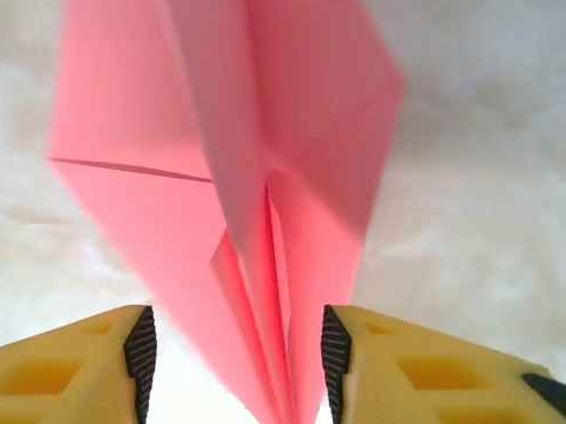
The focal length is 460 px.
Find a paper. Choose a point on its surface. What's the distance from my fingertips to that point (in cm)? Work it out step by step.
Where the fingertips would meet: at (240, 326), depth ≈ 9.3 cm
Paper: at (230, 89), depth ≈ 14.6 cm
Ahead = object depth − fingertip depth = 14.6 − 9.3 = 5.3 cm
Right of the fingertips ≈ -0.3 cm
Down from the fingertips ≈ -5.6 cm
Straight-line distance = √(ahead² + right² + down²) = √(5.3² + (-0.3)² + (-5.6)²) = 7.7 cm
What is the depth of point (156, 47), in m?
0.155
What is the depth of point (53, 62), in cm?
15.7
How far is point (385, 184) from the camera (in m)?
0.150
